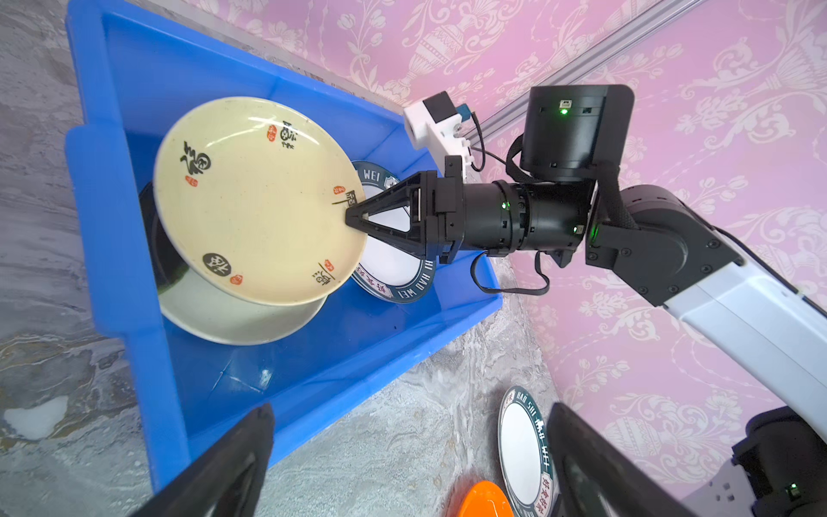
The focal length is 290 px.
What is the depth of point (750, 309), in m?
0.20
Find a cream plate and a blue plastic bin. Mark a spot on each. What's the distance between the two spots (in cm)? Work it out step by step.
Cream plate: at (256, 180), depth ≈ 22.8 cm
Blue plastic bin: at (150, 69), depth ≈ 18.3 cm
Difference in the image plane ≈ 7.1 cm
Depth difference = 22.8 - 18.3 = 4.5 cm
Total distance = √(difference in the image plane² + depth difference²) = √(7.1² + 4.5²) = 8.4 cm
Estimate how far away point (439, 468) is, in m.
0.35
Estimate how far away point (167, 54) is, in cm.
18.0
